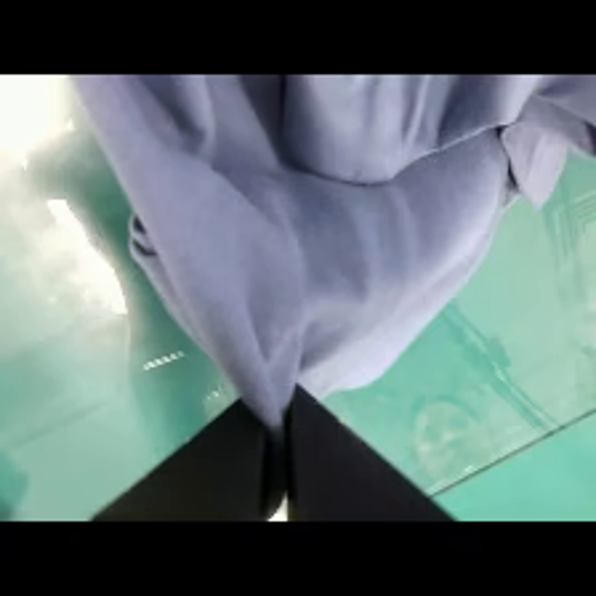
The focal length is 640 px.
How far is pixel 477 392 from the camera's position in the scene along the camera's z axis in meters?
0.355

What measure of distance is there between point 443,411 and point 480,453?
4.4cm

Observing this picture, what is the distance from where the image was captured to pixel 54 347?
0.888 feet

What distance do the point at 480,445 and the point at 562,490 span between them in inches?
3.11

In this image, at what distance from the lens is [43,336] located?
0.268 m

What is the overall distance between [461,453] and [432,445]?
0.022 metres

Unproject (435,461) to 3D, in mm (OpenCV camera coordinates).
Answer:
(90, 88, 368)

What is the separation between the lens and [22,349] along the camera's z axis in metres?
0.268

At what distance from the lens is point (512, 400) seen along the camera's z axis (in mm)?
365

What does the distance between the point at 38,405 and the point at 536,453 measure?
11.27 inches

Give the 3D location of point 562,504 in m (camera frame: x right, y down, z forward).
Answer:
(0.182, 0.126, 0.409)

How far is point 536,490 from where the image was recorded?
0.399 m

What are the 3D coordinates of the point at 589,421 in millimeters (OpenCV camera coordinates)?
(189, 69, 389)

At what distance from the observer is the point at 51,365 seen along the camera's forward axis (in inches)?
10.79

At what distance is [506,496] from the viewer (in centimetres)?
39.4

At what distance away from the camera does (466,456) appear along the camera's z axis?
1.225ft
